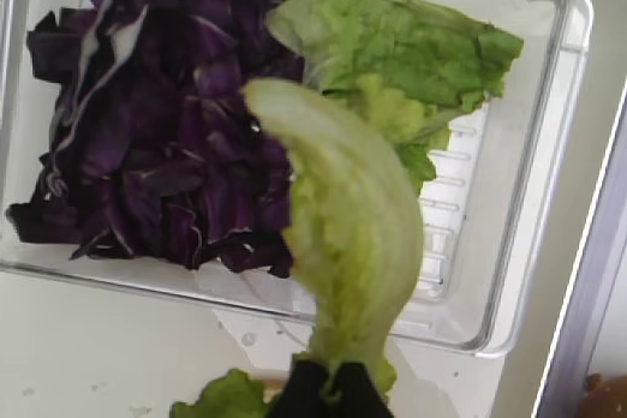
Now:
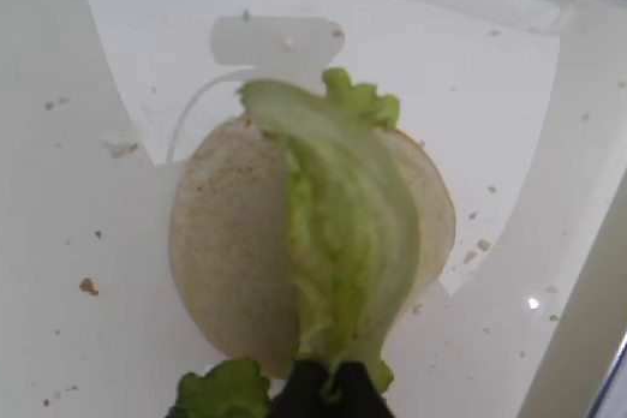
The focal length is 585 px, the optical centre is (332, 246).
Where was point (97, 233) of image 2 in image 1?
out of view
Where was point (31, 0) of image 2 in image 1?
[85, 327]
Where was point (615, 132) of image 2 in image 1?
[478, 383]
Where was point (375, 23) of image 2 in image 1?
[303, 324]
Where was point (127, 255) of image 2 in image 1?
out of view
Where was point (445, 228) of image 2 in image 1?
out of view
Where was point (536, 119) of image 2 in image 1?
[420, 377]
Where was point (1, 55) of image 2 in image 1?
[66, 361]
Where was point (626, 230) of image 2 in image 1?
out of view
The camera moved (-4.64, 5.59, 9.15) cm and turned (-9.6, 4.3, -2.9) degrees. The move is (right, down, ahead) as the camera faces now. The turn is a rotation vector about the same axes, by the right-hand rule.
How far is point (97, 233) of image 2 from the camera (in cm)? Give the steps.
In image 1: out of view, so can't triangulate
Estimated depth ~ 18.8 cm
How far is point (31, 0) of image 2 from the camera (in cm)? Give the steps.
In image 1: (85, 327)
Lens distortion: small
Without the rotation = (85, 327) rotated by (9.6, -4.3, 2.9) degrees = (32, 216)
Parallax in y = 216 - 0 = 216 px
Pixels from centre = 216 - 246 = -30 px
Depth = (focal length * move down - pixels from centre * move ahead) / parallax = (585 * 5.59 - (-30) * 9.15) / 216 = (3270.15 - (-274.5)) / 216 = 3544.65 / 216 = 16.4 cm
